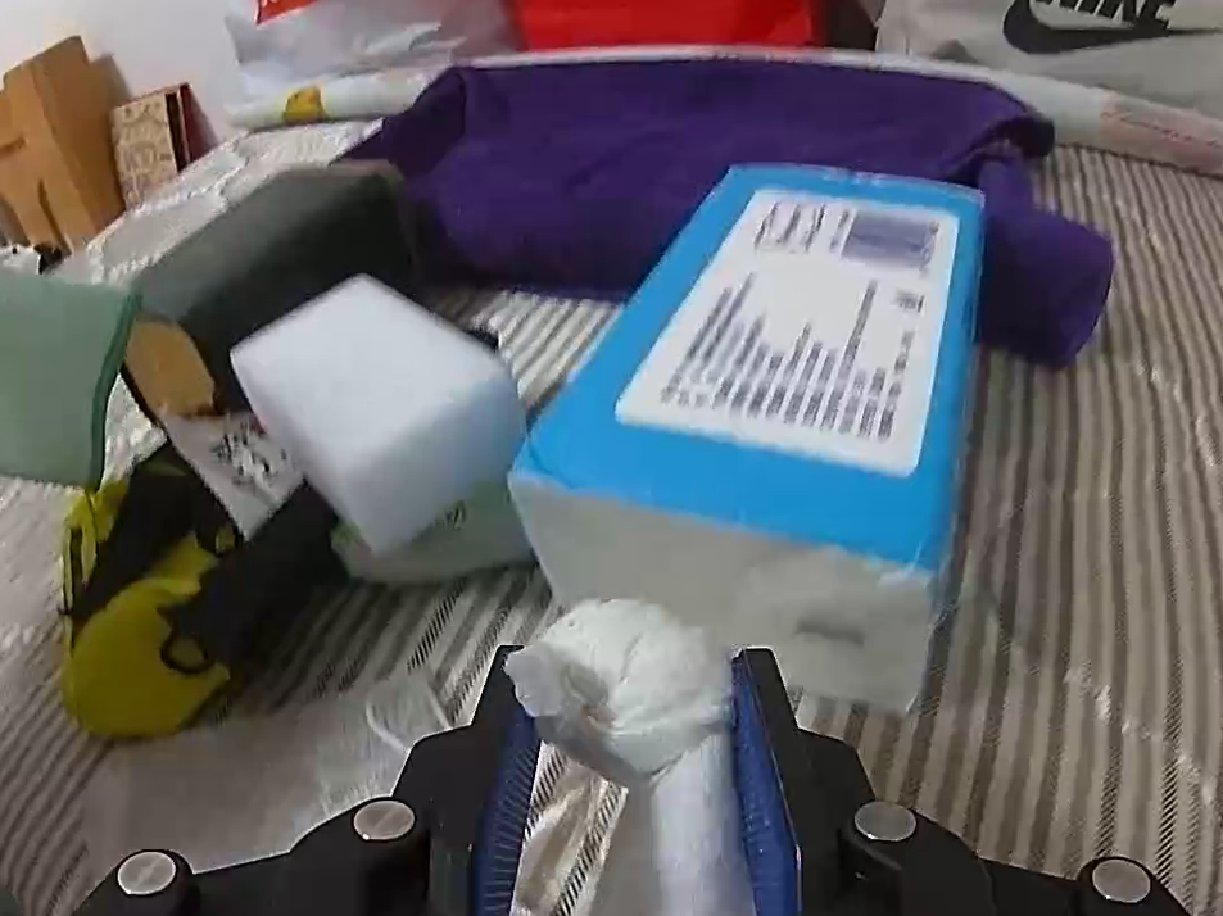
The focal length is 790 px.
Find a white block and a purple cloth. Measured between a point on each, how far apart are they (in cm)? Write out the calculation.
White block: pixel (394, 411), depth ≈ 17.9 cm
Purple cloth: pixel (565, 173), depth ≈ 39.7 cm
Gap in the image plane ≈ 14.5 cm
Depth gap = 39.7 − 17.9 = 21.8 cm
Total distance = √(gap in the image plane² + depth gap²) = √(14.5² + 21.8²) = 26.2 cm
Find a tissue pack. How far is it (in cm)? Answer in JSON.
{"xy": [750, 462], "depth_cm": 15.4}
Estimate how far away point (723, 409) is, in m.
0.17
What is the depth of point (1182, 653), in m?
0.17
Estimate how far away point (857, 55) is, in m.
0.42
